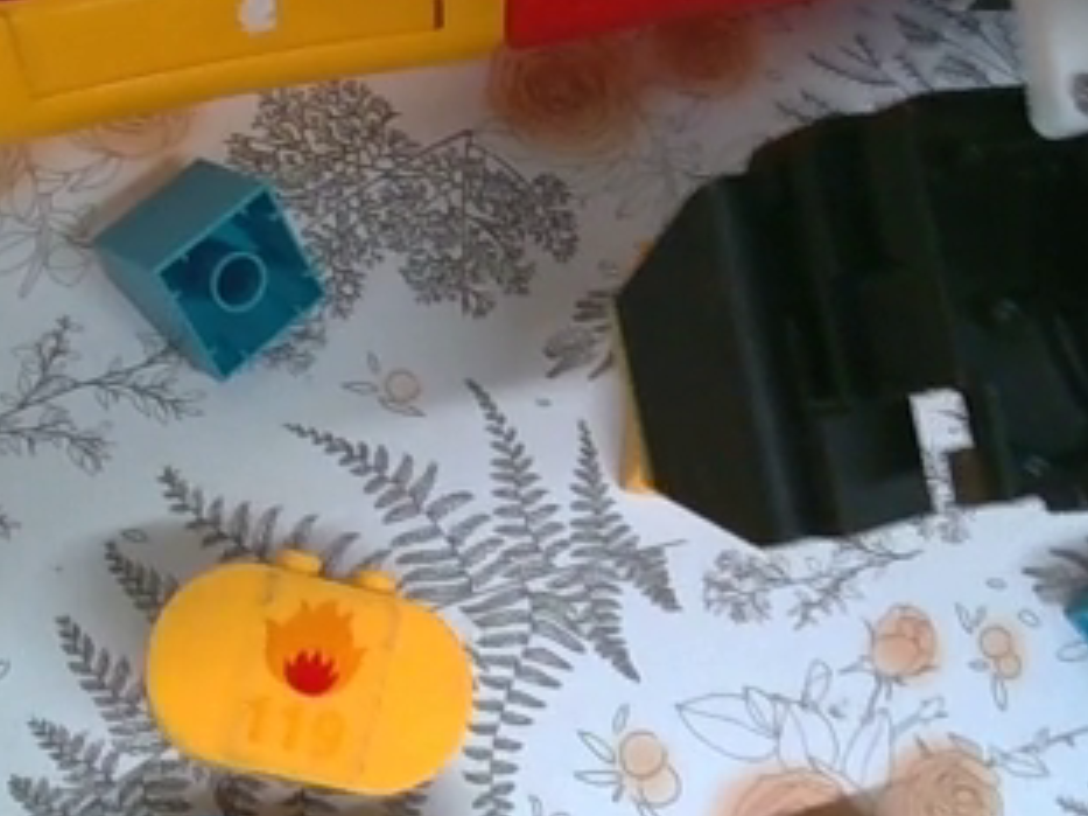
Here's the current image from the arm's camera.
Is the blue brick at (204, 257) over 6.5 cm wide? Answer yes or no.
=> no
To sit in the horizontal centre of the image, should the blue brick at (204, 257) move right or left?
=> right
